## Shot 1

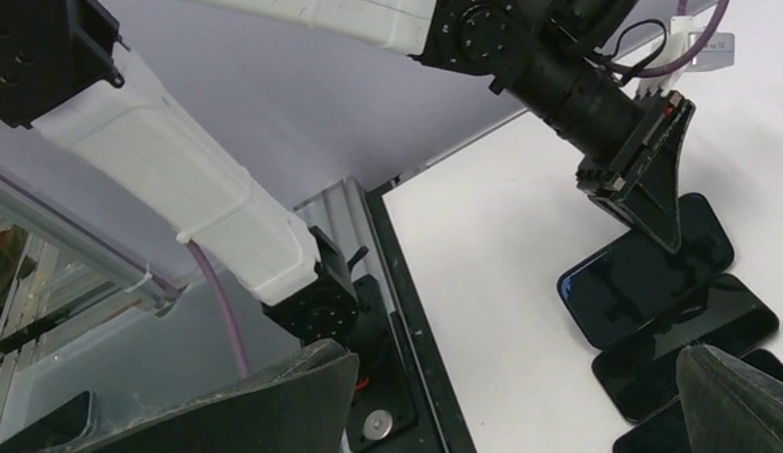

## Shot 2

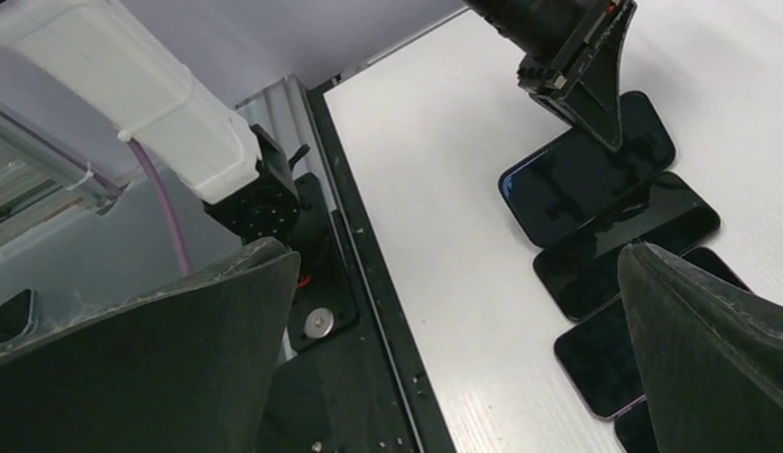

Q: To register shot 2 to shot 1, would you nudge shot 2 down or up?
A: down
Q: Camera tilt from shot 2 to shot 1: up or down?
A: up
